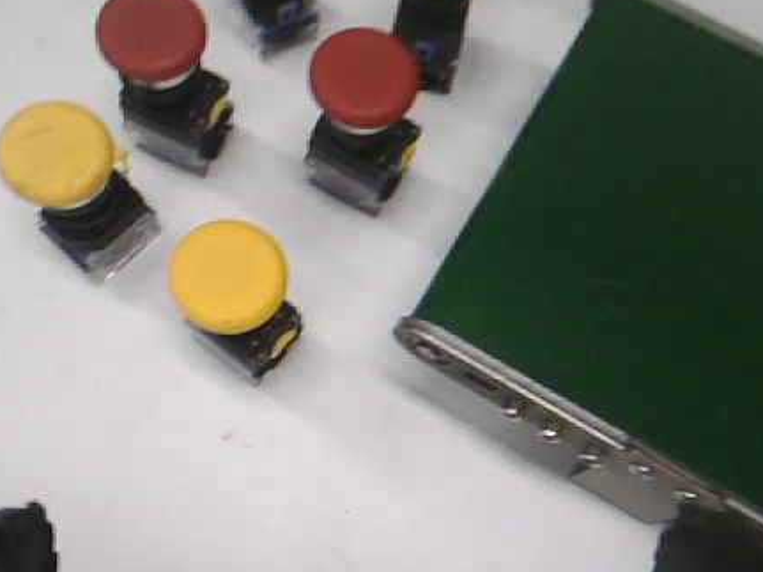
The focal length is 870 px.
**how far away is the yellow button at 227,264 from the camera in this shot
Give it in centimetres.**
27.5 cm

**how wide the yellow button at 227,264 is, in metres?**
0.037 m

